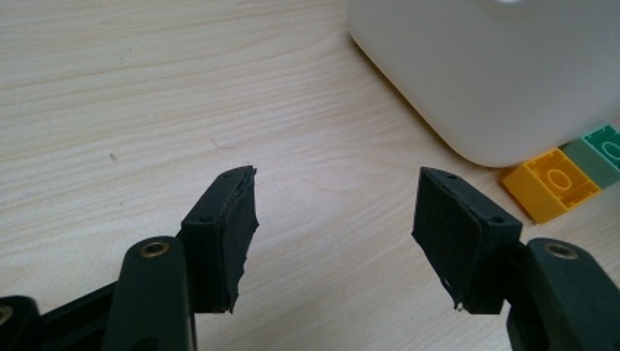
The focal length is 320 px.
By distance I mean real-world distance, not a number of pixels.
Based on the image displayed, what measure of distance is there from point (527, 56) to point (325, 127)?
0.348ft

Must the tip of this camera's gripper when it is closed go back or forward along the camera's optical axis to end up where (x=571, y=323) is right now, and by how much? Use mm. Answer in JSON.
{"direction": "back", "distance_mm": 64}

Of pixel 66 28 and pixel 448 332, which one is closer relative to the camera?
pixel 448 332

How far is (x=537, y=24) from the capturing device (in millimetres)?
127

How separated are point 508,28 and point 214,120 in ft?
0.504

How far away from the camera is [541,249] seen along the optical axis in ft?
0.220

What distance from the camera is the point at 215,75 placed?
0.207 m

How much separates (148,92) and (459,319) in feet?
0.684

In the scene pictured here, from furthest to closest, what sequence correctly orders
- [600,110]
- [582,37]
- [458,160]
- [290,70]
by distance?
[290,70], [458,160], [600,110], [582,37]

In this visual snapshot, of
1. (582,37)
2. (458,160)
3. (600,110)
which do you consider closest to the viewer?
(582,37)

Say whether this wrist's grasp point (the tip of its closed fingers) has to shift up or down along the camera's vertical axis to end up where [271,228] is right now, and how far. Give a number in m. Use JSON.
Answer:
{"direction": "down", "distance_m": 0.019}

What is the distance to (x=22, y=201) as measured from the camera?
14.5 cm

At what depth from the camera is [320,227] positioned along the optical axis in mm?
160

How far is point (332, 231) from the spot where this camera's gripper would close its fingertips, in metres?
0.051

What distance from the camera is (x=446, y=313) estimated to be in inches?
5.75

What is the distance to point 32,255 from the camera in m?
0.134

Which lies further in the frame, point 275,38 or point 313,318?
point 275,38

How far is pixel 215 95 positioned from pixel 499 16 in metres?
0.154

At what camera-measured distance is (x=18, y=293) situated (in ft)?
0.412

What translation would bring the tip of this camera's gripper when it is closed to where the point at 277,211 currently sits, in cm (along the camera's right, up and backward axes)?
(-2.6, -1.1, -4.8)

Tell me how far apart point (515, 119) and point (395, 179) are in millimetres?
66

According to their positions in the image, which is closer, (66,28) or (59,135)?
(59,135)

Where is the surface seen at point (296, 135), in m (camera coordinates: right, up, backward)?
(-0.008, 0.024, -0.190)

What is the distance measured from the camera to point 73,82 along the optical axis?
187 mm

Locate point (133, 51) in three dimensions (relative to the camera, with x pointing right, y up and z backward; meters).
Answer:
(-0.117, 0.082, -0.209)

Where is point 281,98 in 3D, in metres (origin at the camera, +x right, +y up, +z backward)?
(-0.018, 0.050, -0.205)

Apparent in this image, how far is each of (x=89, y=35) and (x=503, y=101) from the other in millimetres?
255
